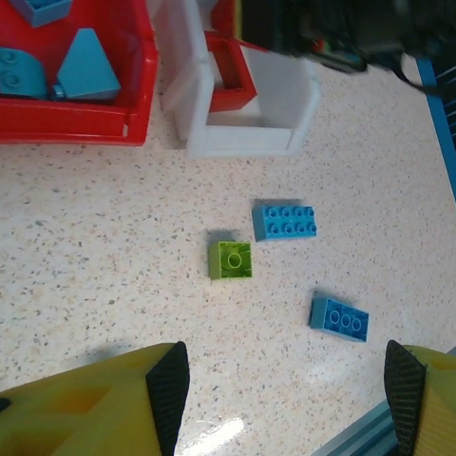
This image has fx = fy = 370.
- If a flashlight at the blue brick at pixel (19, 71) were aimed straight at the blue block at pixel (335, 318), which way across the photo would its beam point, right or left?
- Right.
- Splitting the picture with one vertical line so the blue brick at pixel (19, 71) and the blue block at pixel (335, 318) land on different sides, which side gets the blue block at pixel (335, 318): right or left?
- Right.
- If someone denied that the blue brick at pixel (19, 71) is nearer the camera than the blue block at pixel (335, 318), would they be right or wrong?
- Wrong.
- Scanning this photo from bottom to top, which of the blue brick at pixel (19, 71) or the blue block at pixel (335, 318) do you reach last?
- The blue brick.
